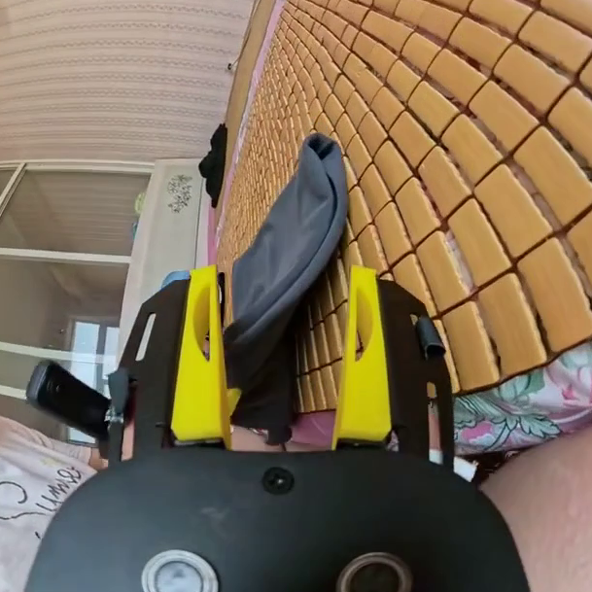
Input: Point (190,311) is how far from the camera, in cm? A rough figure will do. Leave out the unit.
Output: 9
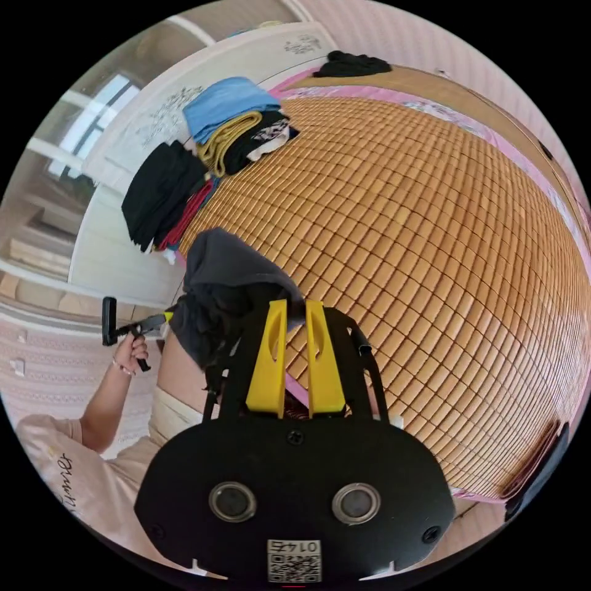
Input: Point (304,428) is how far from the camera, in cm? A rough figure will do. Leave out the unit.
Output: 5
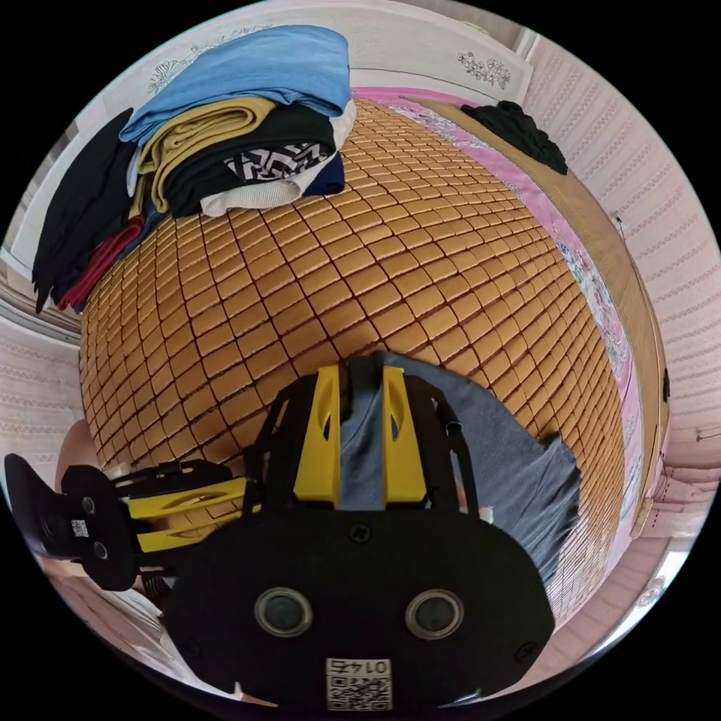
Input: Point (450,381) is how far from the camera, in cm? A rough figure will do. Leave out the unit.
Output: 16
